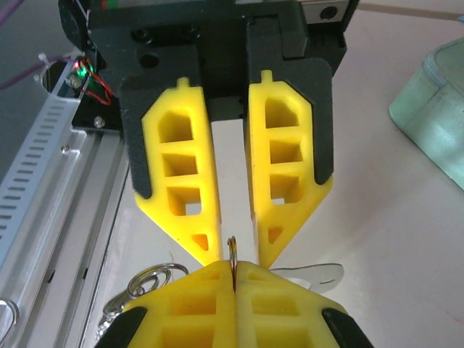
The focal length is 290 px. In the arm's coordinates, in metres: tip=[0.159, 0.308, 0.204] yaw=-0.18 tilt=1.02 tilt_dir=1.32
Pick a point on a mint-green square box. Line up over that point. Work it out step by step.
Mint-green square box: at (434, 101)
Where the gripper would land: (210, 321)
Gap right in the picture ≈ 0.256 m
Gap up in the picture ≈ 0.234 m
Picture right, in the arm's axes = (cos(yaw), sin(yaw)) = (cos(-0.18), sin(-0.18)) = (0.984, -0.179)
Picture up, in the arm's axes = (-sin(yaw), cos(yaw)) = (0.179, 0.984)
Move = gap right × picture right + gap up × picture up = 0.256 × (0.984, -0.179) + 0.234 × (0.179, 0.984) = (0.294, 0.184) m
Goal = tip + move = (0.159, 0.308) + (0.294, 0.184) = (0.453, 0.492) m
Length of the move = √(0.294² + 0.184²) = 0.347 m
Already lined up (within 0.02 m)? 0.347 ≥ 0.02, so no
